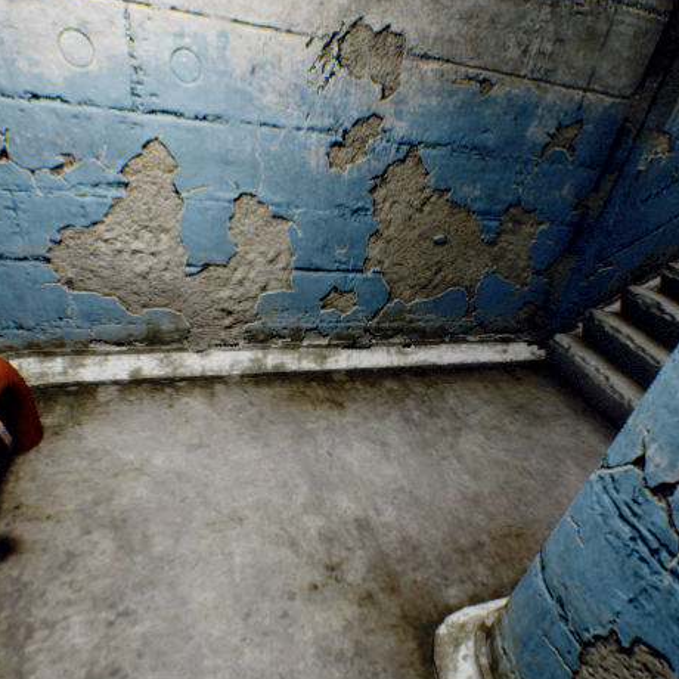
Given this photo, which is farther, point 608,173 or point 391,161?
point 608,173

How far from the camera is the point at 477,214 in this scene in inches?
105

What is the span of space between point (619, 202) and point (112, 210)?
8.97 ft

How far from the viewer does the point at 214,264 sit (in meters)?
2.38

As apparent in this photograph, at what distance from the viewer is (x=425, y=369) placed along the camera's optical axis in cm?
303

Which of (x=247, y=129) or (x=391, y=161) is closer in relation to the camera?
(x=247, y=129)

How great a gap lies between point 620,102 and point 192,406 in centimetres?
270

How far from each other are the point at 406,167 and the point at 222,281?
1.07 metres

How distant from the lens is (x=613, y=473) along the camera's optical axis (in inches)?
37.5

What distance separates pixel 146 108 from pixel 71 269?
0.78 meters

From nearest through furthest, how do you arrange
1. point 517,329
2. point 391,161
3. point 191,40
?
point 191,40 < point 391,161 < point 517,329

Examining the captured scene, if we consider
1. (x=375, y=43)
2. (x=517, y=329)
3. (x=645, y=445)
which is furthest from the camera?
(x=517, y=329)

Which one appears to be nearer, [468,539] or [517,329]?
[468,539]

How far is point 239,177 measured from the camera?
2.20 m

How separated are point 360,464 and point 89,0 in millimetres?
2052

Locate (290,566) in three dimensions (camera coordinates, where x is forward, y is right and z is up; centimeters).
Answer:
(170, -19, -86)

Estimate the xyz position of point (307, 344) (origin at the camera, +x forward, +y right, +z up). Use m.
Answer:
(2.76, -0.18, -0.04)

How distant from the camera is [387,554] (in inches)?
71.2

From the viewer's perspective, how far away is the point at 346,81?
213 cm

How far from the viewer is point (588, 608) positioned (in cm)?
98

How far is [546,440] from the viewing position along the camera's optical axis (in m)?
2.59

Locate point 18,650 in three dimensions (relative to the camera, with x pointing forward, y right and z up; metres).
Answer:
(1.34, -0.96, -0.93)

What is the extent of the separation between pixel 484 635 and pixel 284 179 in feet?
6.58
